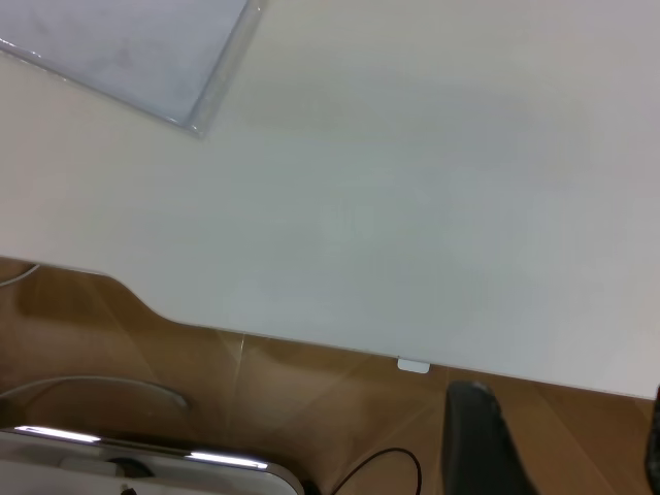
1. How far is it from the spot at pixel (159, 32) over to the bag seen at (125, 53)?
about 2.9 centimeters
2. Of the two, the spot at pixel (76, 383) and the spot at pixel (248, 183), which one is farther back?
the spot at pixel (76, 383)
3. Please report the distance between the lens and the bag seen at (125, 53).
about 45.6 centimeters
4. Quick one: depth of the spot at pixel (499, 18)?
about 46.3 centimeters
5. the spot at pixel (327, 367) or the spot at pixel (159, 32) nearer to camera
the spot at pixel (159, 32)
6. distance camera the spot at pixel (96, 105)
about 45.1 centimeters
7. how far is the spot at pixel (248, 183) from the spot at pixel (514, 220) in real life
about 18.9 centimeters
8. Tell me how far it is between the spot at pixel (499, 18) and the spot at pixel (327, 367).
about 80.5 centimeters
